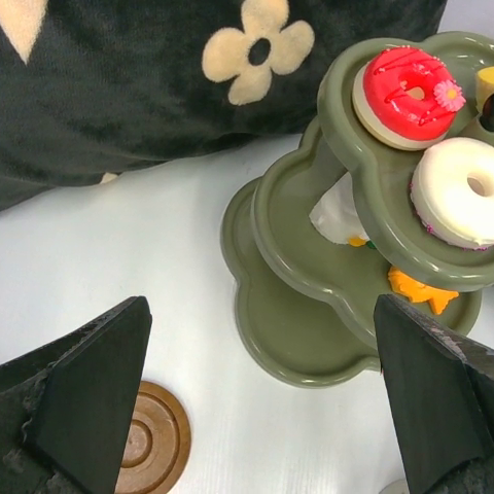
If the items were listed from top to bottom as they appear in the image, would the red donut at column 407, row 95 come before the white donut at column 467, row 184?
Yes.

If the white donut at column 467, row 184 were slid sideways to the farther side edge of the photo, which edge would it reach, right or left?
Left.

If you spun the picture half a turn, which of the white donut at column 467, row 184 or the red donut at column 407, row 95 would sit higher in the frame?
The white donut.

